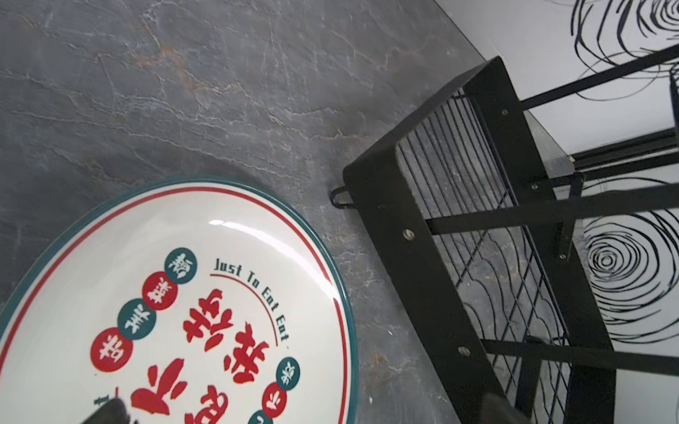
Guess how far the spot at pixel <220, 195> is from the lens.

214 mm

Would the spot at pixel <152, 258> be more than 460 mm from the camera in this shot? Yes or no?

no

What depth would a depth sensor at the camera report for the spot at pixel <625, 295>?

795 mm

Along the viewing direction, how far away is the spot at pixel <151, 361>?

184 mm

